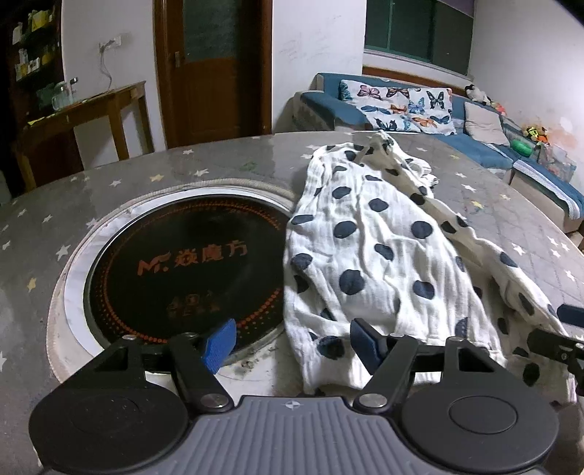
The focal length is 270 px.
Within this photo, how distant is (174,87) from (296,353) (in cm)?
211.8

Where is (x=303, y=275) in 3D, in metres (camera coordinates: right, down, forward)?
(0.006, 0.015, 0.196)

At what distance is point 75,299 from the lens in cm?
18.3

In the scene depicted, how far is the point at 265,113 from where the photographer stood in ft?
5.902

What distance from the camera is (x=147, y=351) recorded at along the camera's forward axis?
8.2 centimetres

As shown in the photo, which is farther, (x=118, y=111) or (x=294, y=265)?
(x=118, y=111)

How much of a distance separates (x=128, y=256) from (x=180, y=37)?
81.86 inches

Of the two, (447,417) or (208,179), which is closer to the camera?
(447,417)

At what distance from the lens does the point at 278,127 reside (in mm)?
1907

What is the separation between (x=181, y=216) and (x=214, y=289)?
0.393 feet

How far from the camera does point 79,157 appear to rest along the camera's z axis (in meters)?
1.527

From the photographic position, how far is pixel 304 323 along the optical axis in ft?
0.553

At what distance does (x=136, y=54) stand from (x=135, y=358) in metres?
2.087

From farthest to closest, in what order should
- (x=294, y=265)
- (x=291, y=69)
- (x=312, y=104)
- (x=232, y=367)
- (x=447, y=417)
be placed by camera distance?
1. (x=291, y=69)
2. (x=312, y=104)
3. (x=294, y=265)
4. (x=232, y=367)
5. (x=447, y=417)

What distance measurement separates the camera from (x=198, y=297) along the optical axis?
0.197 meters

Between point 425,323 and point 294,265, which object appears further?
point 294,265

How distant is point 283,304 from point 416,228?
0.128 meters

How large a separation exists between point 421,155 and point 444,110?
1956mm

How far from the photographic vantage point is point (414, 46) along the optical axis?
81.21 inches

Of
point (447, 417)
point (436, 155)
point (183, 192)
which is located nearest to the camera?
point (447, 417)

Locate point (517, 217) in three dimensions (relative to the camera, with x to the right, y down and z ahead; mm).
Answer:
(340, -58, 307)

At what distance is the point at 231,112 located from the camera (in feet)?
6.239

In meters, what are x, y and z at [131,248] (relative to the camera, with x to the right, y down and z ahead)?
(-0.163, -0.007, 0.237)
